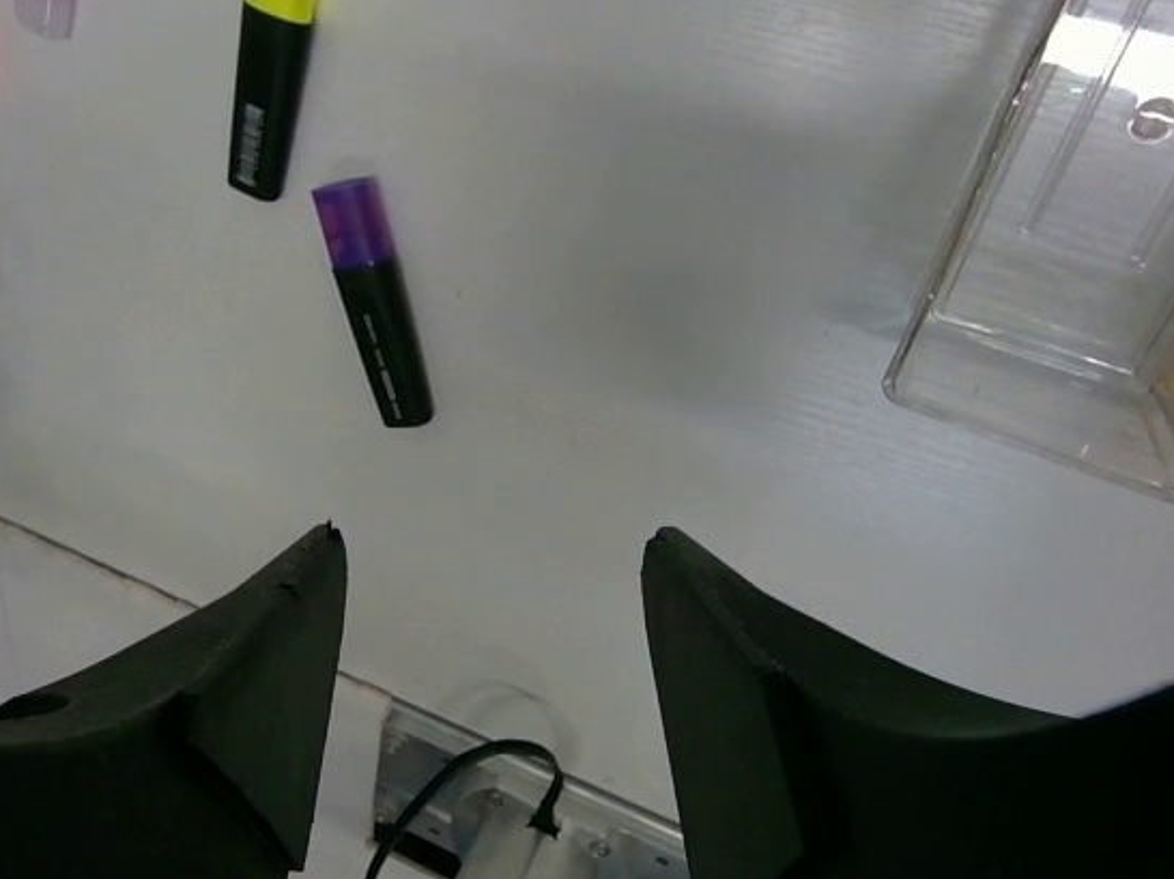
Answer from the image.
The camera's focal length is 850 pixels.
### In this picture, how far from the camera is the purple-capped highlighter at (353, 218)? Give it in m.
The depth is 0.330 metres.

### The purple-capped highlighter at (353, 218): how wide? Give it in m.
Roughly 0.025 metres.

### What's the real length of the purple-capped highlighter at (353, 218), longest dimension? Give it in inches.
Estimated 4.1 inches.

